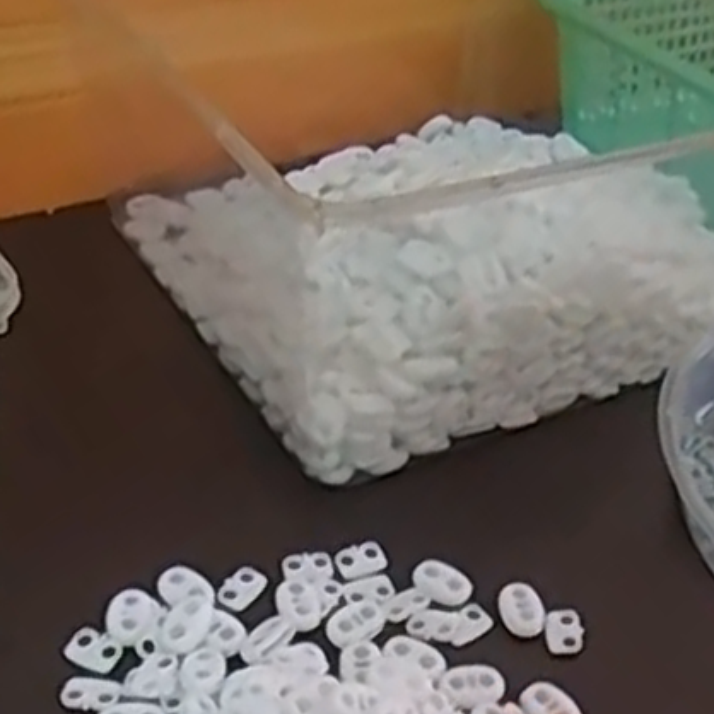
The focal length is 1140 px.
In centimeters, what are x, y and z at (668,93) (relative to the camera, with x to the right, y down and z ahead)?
(17.8, -15.1, 64.2)

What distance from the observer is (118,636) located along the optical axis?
1.303ft

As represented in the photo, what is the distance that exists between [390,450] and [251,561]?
7.7 centimetres

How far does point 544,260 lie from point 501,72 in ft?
1.025

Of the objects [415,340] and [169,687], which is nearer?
[169,687]

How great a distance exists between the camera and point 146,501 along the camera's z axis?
0.446 metres

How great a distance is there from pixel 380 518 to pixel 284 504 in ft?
0.127

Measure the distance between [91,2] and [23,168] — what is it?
0.303 ft

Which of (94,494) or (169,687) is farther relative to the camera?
(94,494)

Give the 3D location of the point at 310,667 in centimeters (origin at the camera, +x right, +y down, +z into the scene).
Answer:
(-1.6, 10.4, 38.2)

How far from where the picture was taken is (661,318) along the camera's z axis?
1.646 ft

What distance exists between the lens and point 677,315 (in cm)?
50.6

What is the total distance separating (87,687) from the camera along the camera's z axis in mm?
380

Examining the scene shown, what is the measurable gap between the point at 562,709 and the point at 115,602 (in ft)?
0.527

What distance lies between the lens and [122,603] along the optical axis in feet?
1.335

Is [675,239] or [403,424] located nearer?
[403,424]

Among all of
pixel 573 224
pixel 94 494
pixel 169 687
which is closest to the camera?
pixel 169 687

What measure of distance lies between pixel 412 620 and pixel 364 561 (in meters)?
0.034

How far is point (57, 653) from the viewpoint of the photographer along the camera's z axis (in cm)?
39.2

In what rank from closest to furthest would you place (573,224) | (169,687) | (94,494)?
(169,687), (94,494), (573,224)

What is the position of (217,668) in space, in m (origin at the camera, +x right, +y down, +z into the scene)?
(-0.047, 0.105, 0.382)

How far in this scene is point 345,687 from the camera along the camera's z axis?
36.6cm

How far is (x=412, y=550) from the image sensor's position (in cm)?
43.7
